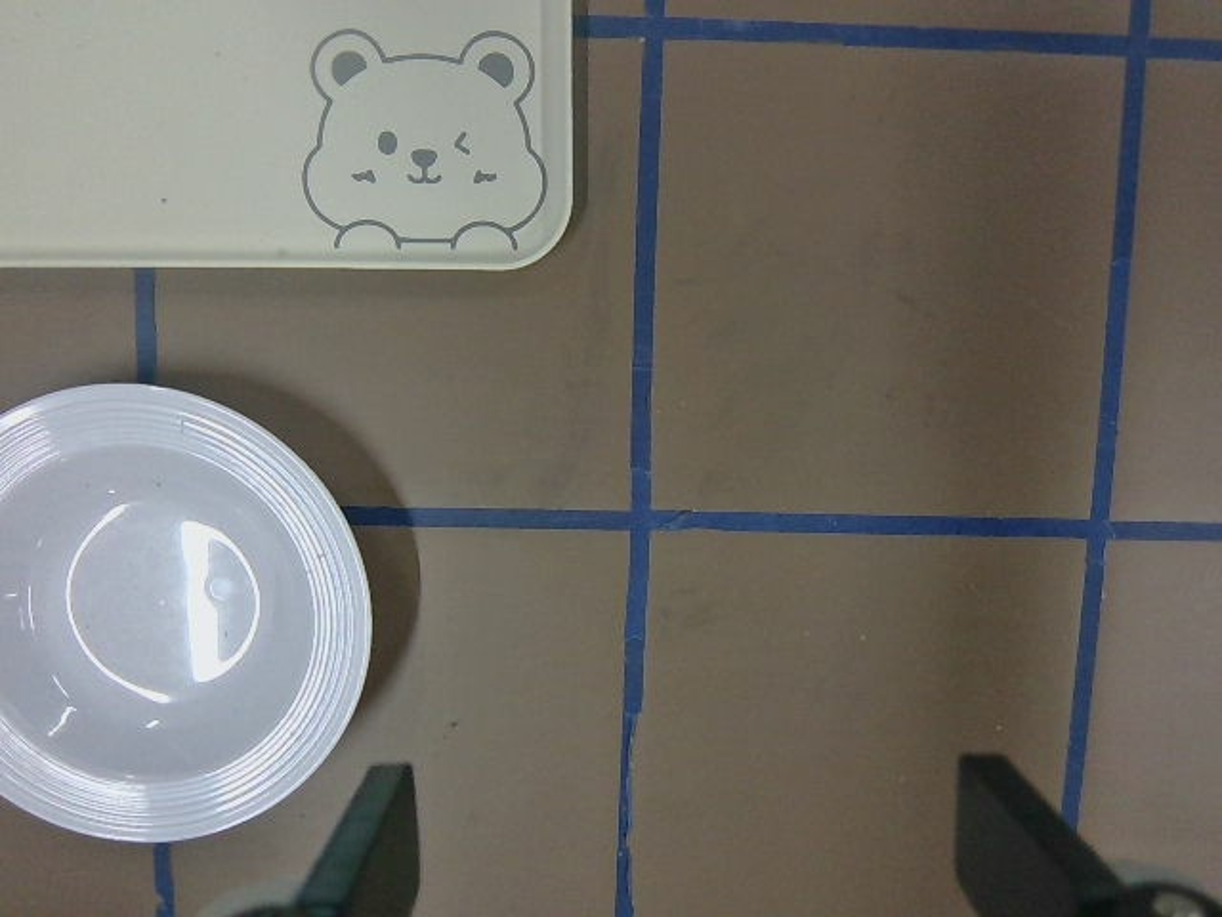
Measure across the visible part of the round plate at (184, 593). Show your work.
True size ~ 22.2 cm
Opposite edges: (185, 394), (185, 837)
Size in pixels = 837 - 394 = 443 px
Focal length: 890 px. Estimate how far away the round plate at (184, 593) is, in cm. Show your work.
Distance from the camera = focal length * true size / size in pixels = 890 * 22.2 / 443 = 44.6 cm
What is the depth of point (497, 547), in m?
0.454
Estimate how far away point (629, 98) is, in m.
0.426
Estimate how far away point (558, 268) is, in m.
0.436
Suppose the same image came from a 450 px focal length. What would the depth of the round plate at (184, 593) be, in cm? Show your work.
Distance from the camera = focal length * true size / size in pixels = 450 * 22.2 / 443 = 22.6 cm
